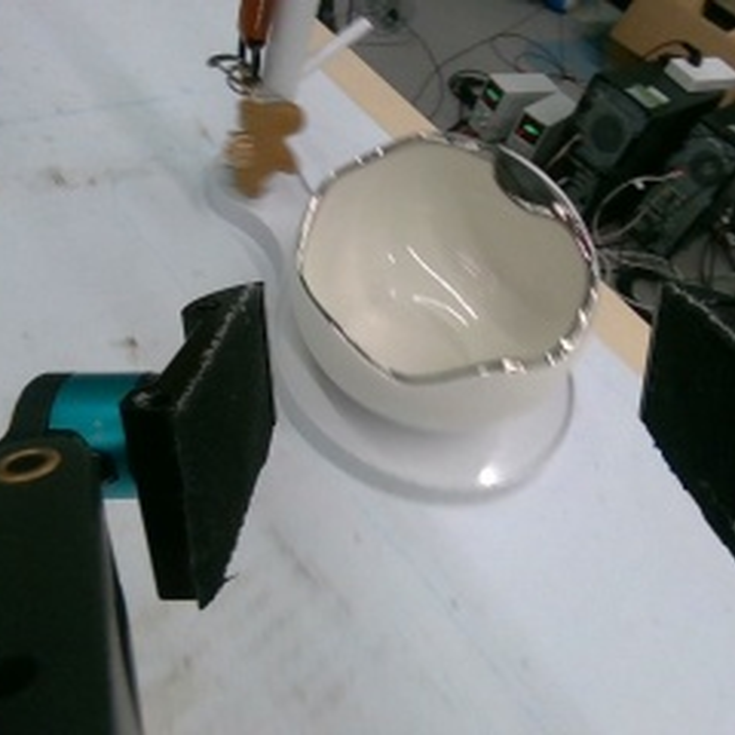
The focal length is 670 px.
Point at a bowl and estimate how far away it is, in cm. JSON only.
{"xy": [445, 261], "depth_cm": 34.2}
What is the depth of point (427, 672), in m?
0.261
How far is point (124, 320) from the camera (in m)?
0.316
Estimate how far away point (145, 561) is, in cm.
25.1
